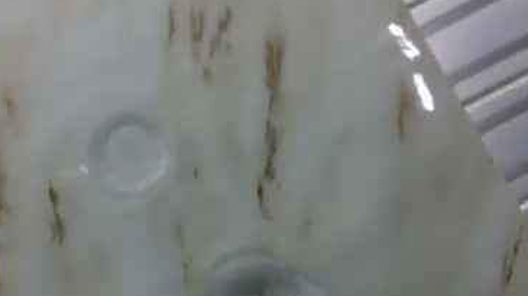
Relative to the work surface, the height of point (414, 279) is 0.0 inches.
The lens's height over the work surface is 16.8 inches.
